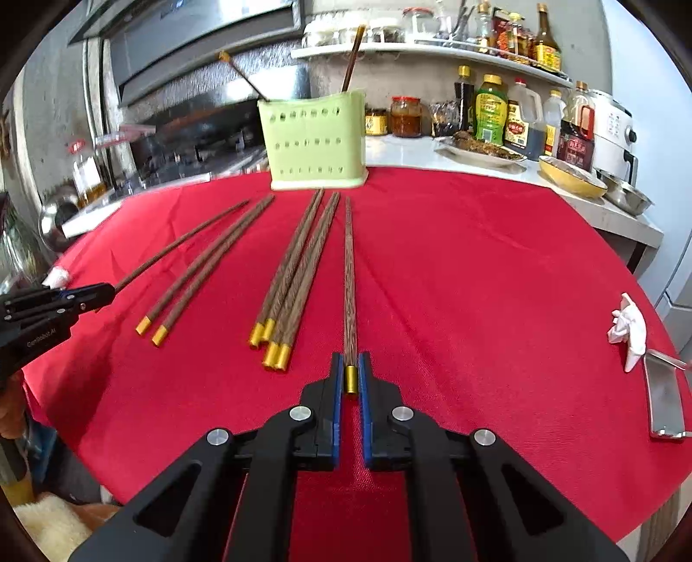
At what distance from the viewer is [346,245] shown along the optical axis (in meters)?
0.229

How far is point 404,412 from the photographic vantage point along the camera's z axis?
0.235ft

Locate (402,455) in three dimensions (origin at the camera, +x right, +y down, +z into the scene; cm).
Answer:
(1.4, 4.1, 5.9)

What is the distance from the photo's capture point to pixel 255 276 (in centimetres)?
21.1

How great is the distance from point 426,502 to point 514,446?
0.097m

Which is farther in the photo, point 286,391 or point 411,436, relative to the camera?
point 286,391

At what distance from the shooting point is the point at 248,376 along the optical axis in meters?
0.143

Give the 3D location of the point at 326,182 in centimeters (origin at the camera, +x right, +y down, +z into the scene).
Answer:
(-3.2, -15.9, 34.9)

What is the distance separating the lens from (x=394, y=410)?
0.073m

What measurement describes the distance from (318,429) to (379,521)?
65 mm

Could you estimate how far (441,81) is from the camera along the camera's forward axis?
1.900 ft

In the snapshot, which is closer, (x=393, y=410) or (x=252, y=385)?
(x=393, y=410)

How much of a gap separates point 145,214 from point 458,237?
524 millimetres

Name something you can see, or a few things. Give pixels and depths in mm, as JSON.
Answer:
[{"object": "table", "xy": [476, 281], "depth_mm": 191}]

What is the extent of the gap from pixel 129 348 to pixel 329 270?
18.0cm

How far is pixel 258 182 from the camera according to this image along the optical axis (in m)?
0.399

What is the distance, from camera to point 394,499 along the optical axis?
0.298 ft

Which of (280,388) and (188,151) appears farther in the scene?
(188,151)
